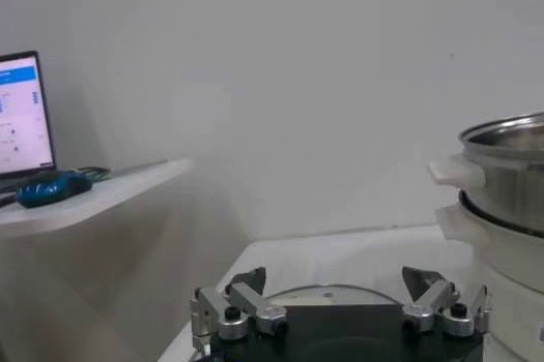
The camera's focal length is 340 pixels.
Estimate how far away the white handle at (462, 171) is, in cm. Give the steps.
True span ≈ 5.4 cm
Edges: (429, 171), (483, 171)
Apparent span = 483 - 429 = 54 px
Distance = focal length * true span / apparent span = 340 * 5.4 / 54 = 34.0 cm
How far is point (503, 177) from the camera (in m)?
0.295
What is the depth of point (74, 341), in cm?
93.4
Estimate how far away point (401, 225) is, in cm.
71.6
